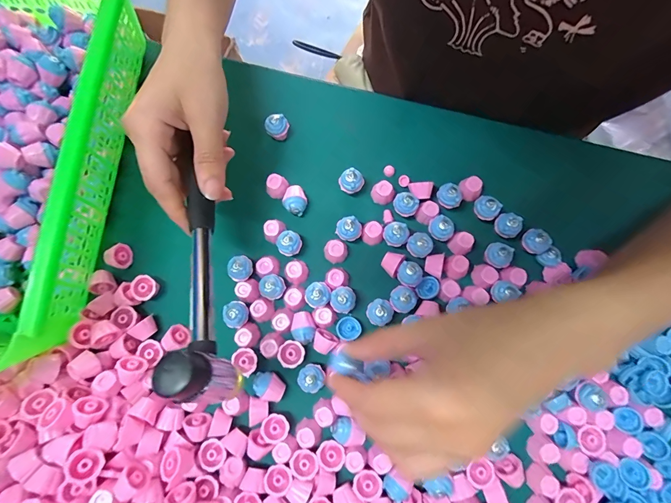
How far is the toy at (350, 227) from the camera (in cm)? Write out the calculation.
Endpoints: (335, 229), (362, 229)
Physical span ≈ 2.3 cm
Span in the image = 362 − 335 = 27 px
Focal length ≈ 330 px
Depth = focal length × physical span / span in the image = 330 × 2.3 / 27 = 28.1 cm
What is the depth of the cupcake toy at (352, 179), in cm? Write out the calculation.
Endpoints: (358, 170), (343, 192)
Physical span ≈ 2.3 cm
Span in the image = √((358 − 343)² + (192 − 170)²) = 27 px
Depth = focal length × physical span / span in the image = 330 × 2.3 / 27 = 28.1 cm
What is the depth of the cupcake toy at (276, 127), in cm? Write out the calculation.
Endpoints: (277, 113), (277, 140)
Physical span ≈ 2.4 cm
Span in the image = 140 − 113 = 27 px
Depth = focal length × physical span / span in the image = 330 × 2.4 / 27 = 29.3 cm
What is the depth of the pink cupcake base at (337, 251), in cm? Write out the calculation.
Endpoints: (335, 239), (335, 263)
Physical span ≈ 2.1 cm
Span in the image = 263 − 239 = 24 px
Depth = focal length × physical span / span in the image = 330 × 2.1 / 24 = 28.9 cm
